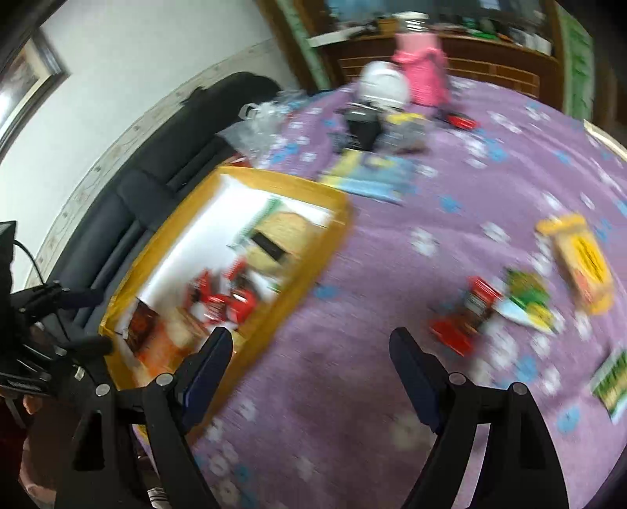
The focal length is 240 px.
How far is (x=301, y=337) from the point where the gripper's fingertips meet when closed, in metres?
0.074

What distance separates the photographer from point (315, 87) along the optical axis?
50.94 inches

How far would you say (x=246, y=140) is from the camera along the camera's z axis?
0.863 metres

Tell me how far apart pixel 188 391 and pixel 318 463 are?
0.133 metres

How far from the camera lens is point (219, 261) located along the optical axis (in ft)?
0.917

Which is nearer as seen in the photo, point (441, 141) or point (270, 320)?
point (270, 320)

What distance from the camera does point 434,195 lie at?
227 mm

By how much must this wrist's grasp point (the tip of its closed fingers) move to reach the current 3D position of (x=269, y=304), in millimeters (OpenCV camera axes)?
(-33, -6, 56)

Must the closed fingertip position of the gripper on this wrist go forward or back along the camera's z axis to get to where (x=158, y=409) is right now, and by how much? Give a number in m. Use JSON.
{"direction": "back", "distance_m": 0.076}

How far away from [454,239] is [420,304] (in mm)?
67

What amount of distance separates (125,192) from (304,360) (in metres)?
1.081

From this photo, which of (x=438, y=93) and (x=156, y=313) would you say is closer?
(x=156, y=313)

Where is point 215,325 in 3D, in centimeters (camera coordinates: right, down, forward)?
(-9.6, 6.1, 22.5)

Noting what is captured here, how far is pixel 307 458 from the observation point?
13.9cm

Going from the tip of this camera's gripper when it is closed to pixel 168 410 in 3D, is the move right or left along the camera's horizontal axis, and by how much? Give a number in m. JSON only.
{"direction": "left", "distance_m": 0.045}

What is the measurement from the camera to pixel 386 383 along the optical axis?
15.5 centimetres

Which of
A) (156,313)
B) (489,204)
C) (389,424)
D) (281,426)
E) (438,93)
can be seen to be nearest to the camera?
(389,424)

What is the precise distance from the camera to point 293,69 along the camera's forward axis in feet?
3.808

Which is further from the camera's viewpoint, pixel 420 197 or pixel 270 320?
pixel 420 197

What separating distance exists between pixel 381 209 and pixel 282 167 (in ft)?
0.572

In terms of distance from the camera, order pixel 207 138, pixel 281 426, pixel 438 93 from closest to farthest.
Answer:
pixel 281 426 < pixel 438 93 < pixel 207 138

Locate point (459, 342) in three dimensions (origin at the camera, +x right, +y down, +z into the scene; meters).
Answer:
(0.106, 0.055, 0.143)

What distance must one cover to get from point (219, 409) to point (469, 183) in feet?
1.139

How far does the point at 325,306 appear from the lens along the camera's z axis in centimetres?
20.7

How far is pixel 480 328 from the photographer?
145mm

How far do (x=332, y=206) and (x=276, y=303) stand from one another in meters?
0.119

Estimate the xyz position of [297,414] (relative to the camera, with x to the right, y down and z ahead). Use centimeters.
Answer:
(-1.1, 11.6, 16.2)
